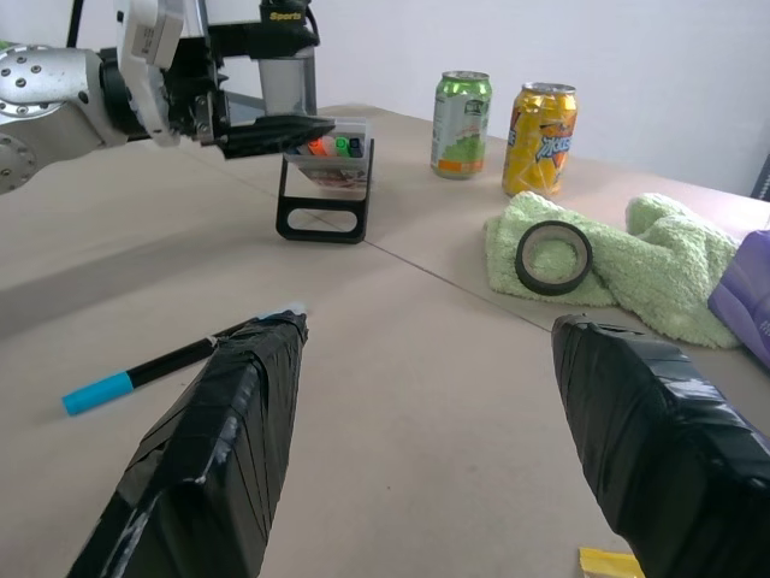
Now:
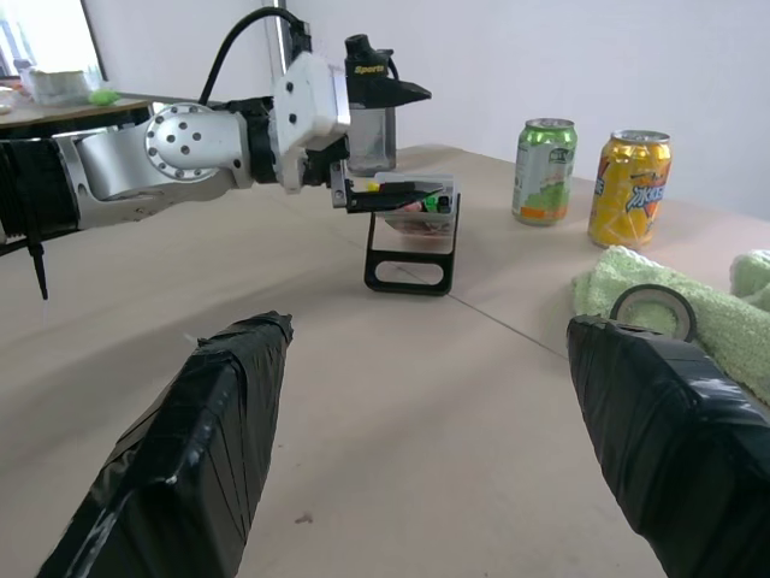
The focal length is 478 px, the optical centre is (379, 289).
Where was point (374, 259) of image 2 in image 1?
[286, 207]
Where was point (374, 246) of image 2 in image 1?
[286, 193]
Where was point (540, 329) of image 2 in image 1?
[454, 270]
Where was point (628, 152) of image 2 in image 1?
[538, 102]
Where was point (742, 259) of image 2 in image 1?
[636, 201]
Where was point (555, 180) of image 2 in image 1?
[471, 132]
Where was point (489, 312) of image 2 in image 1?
[404, 256]
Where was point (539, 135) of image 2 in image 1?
[455, 86]
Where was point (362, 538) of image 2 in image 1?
hidden
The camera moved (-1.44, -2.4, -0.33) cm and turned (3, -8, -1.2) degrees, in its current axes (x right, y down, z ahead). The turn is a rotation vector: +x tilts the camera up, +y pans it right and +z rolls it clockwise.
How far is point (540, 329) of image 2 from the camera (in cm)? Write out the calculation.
Same point in image 1: (454, 270)
Lens distortion: small
Corrected for the turn = (454, 270) rotated by (-3, 8, 1.2) degrees = (524, 297)
Shift in y = 297 - 329 = -32 px
Pixels from centre = 297 - 289 = 8 px
Depth = (focal length * move down - pixels from centre * move ahead) / shift = (478 * (-2.4) - 8 * (-0.33)) / (-32) = (-1147.2 - (-2.64)) / (-32) = -1144.56 / (-32) = 35.8 cm
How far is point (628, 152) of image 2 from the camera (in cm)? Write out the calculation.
Same point in image 1: (538, 102)
Lens distortion: small
Corrected for the turn = (538, 102) rotated by (-3, 8, 1.2) degrees = (616, 124)
Shift in y = 124 - 152 = -28 px
Pixels from centre = 124 - 289 = -165 px
Depth = (focal length * move down - pixels from centre * move ahead) / shift = (478 * (-2.4) - (-165) * (-0.33)) / (-28) = (-1147.2 - 54.45) / (-28) = -1201.65 / (-28) = 42.9 cm
